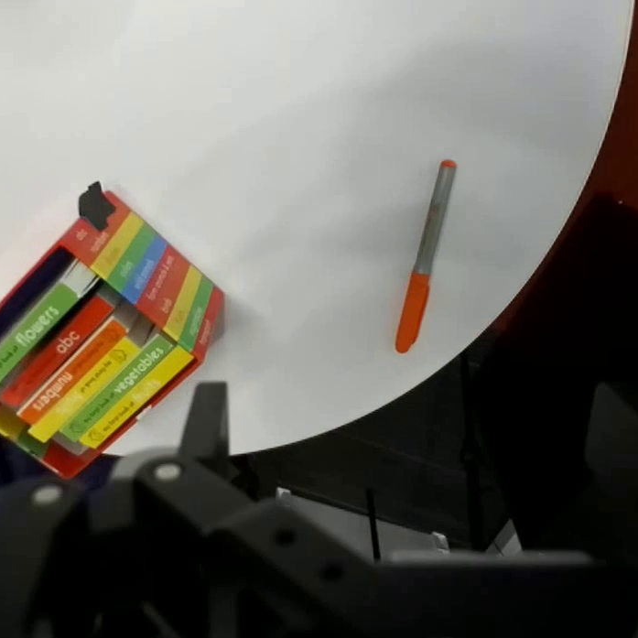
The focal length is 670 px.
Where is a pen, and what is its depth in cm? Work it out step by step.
Pixel: (427, 255)
Edge pixels: (402, 352), (450, 160)
Span in pixels = √((450 − 402)² + (352 − 160)²) = 198 px
Actual span ≈ 13.7 cm
Distance = focal length × actual span / span in pixels = 670 × 13.7 / 198 = 46.4 cm
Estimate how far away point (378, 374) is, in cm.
50.2
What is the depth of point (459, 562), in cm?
9.7
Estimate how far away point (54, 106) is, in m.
0.418
